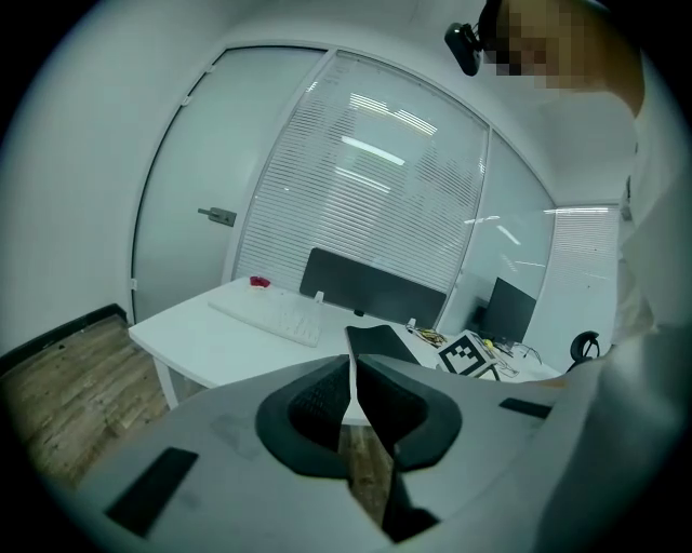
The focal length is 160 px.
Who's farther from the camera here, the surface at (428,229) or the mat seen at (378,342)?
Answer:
the surface at (428,229)
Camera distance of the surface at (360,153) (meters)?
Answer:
0.713 m
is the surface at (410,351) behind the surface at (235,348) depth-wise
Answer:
yep
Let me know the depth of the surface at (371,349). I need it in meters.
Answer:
0.510 m
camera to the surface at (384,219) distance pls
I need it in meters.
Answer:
0.789 m
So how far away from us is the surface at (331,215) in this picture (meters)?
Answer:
0.755 m
